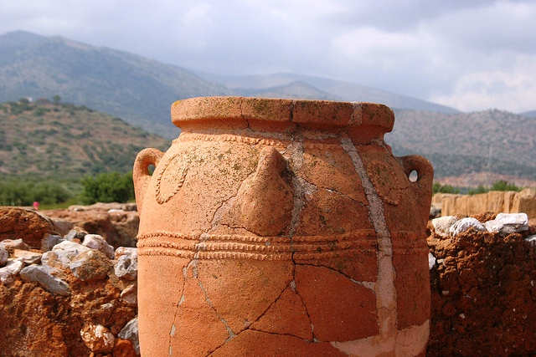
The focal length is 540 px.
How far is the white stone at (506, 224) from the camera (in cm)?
405.9
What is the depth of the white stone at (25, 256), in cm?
378.5
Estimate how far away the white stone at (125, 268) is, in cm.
378.5
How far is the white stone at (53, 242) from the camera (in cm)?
428.9
